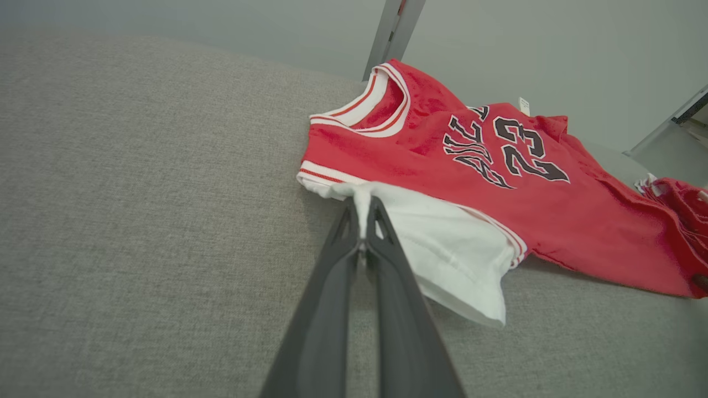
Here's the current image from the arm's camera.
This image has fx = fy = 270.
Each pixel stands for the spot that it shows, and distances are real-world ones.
Say how far the spot at <565, 14> is from the spot at <381, 129>.
63.8 centimeters

how about the spot at <565, 14>, is it farther than 20 centimeters from the camera
yes

Would you say the spot at <150, 164> is behind the spot at <381, 129>, depth-wise, from the camera's view?
no

Can you tell how far the spot at <650, 188> is from the camera?
37.4 centimeters

camera to the spot at <625, 368> distance pls
17.7 centimeters

From where this photo was taken, how far away is the spot at <82, 338>?
11.1 centimeters

What is the direct line distance between the spot at <232, 273> and the spot at <82, 338>?
6.8 centimeters

